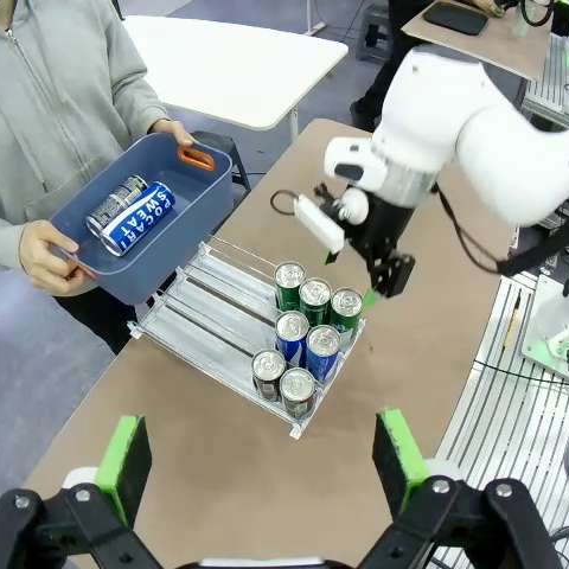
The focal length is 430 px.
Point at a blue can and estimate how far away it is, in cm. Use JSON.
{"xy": [157, 200], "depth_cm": 67.8}
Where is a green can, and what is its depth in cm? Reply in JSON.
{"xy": [314, 291], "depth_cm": 66.9}
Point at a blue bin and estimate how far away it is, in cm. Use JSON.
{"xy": [196, 172], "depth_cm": 73.5}
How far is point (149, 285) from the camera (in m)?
0.642
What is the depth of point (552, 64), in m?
1.565
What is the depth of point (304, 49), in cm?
136.7
